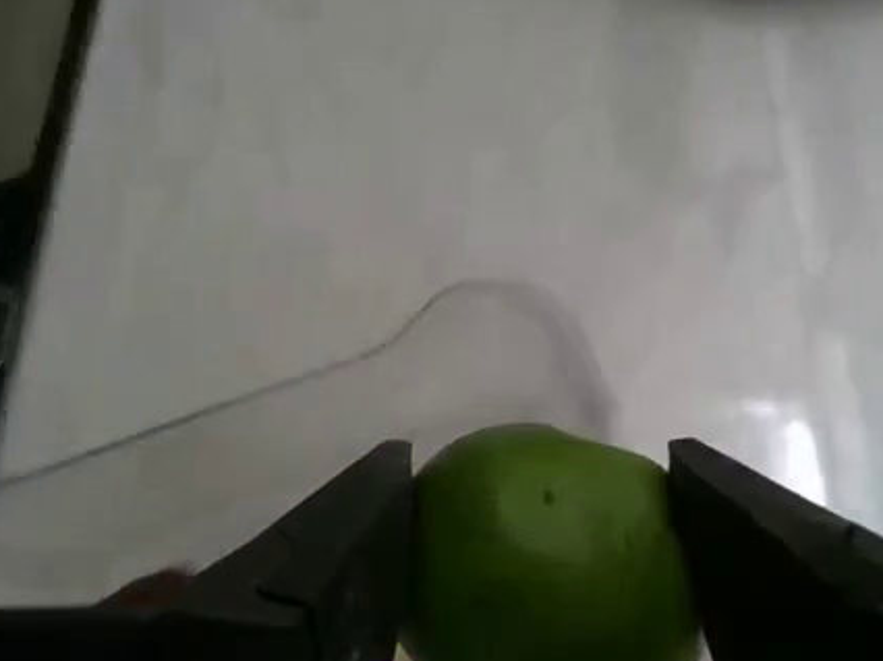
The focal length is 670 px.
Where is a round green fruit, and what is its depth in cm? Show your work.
Position in the image: (550, 570)
Opposite edges: (411, 573), (687, 573)
Size in the image = 687 - 411 = 276 px
Physical size ≈ 3.9 cm
Distance = focal length · physical size / size in the image = 670 · 3.9 / 276 = 9.5 cm
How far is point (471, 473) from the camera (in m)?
0.098
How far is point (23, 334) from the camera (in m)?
0.376
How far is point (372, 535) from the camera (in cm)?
7.7
